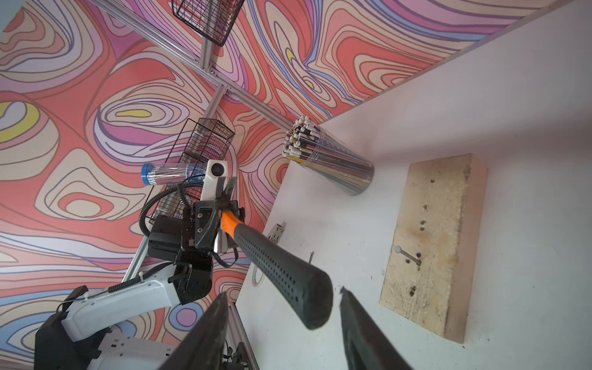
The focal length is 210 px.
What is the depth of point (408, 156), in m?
0.385
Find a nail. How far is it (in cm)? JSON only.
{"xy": [397, 248], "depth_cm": 28.5}
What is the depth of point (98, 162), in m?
0.627
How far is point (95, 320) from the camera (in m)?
0.357
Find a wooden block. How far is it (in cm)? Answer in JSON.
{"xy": [426, 293], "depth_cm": 23.9}
